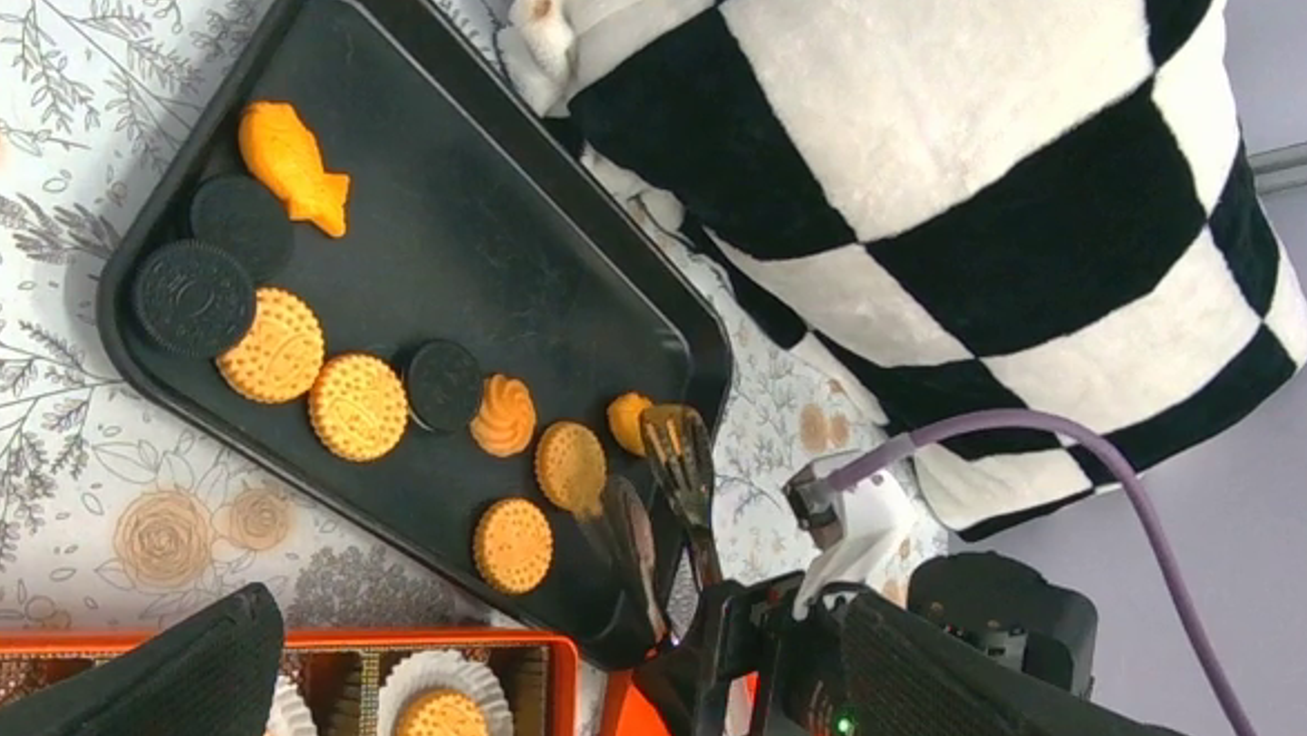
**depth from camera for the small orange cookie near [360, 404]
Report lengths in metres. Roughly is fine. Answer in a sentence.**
The distance from the camera to the small orange cookie near [360, 404] is 0.43 metres.

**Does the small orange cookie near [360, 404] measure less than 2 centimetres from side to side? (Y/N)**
N

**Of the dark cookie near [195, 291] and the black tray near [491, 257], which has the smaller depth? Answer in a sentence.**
Between the dark cookie near [195, 291] and the black tray near [491, 257], the one closer to the camera is the dark cookie.

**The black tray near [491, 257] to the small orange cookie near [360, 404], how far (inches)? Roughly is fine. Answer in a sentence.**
A string stretched from the black tray near [491, 257] to the small orange cookie near [360, 404] would measure 5 inches.

